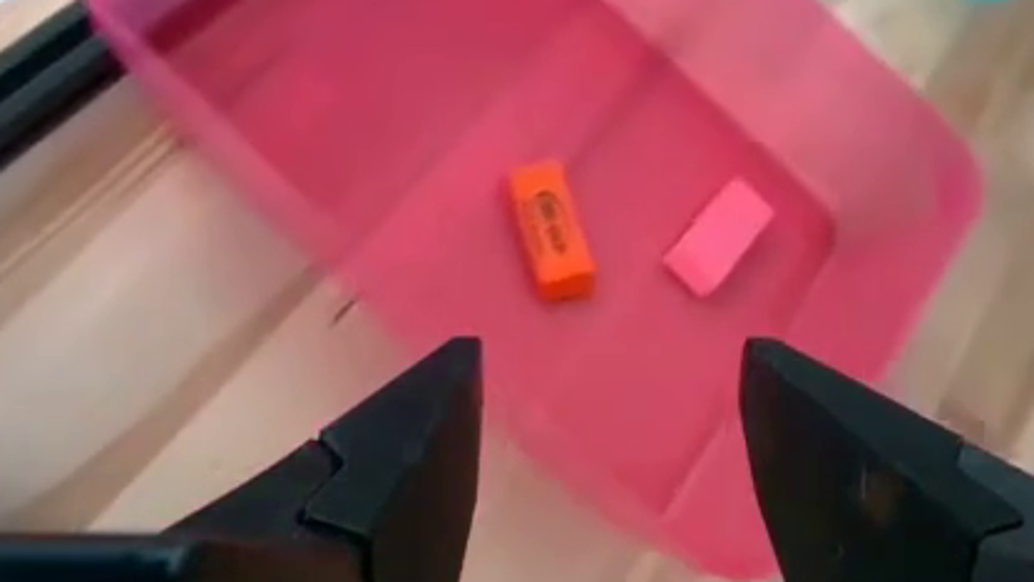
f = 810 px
Query: If you sort the orange eraser at (x=548, y=227) and the pink eraser at (x=719, y=237) by negative x ascending, which is at index 0, the pink eraser at (x=719, y=237) or the orange eraser at (x=548, y=227)? Return JSON.
Result: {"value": "the pink eraser"}
Query: In the camera image, which way should you move to go from the pink eraser at (x=719, y=237) toward the orange eraser at (x=548, y=227), left or right? Return JSON.
Result: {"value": "left"}
